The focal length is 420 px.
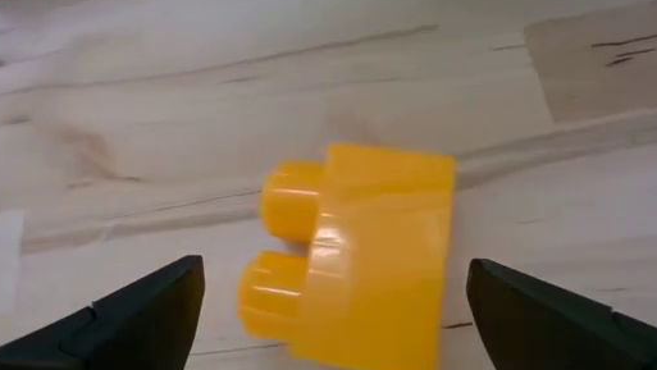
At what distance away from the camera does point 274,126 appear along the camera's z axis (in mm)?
170

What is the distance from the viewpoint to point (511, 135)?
0.519 feet

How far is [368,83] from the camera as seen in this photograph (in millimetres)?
172

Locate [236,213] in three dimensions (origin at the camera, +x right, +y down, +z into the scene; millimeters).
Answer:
(-36, 11, 160)

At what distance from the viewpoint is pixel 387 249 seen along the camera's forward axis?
119 mm

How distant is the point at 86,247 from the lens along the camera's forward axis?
6.35 inches

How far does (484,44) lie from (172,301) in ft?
0.499

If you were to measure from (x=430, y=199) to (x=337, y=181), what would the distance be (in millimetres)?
28

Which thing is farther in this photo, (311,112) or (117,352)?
(311,112)

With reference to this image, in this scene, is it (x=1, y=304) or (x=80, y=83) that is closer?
(x=1, y=304)

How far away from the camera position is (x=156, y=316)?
0.250ft

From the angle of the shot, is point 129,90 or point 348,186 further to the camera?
point 129,90

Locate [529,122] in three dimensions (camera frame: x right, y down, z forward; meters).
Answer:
(0.073, -0.023, 0.159)

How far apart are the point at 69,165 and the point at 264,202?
0.100 metres

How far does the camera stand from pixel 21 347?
56mm

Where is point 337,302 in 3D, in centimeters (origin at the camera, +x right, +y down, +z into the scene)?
(0.2, 3.3, 11.5)

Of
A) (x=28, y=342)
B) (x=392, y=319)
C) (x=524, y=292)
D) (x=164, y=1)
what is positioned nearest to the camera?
(x=28, y=342)

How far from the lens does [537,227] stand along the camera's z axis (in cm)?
14.6

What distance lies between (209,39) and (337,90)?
66 millimetres

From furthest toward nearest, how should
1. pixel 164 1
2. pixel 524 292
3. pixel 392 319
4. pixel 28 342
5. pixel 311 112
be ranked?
1. pixel 164 1
2. pixel 311 112
3. pixel 392 319
4. pixel 524 292
5. pixel 28 342

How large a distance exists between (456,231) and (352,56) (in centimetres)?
8.3

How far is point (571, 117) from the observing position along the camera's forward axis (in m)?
0.158

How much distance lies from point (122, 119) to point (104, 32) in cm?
5.2
